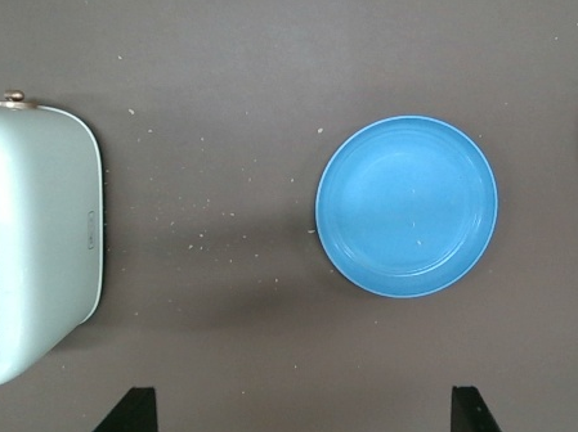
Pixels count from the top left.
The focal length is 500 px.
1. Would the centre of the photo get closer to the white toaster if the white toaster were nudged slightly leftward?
No.
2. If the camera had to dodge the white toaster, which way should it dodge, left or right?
Right.
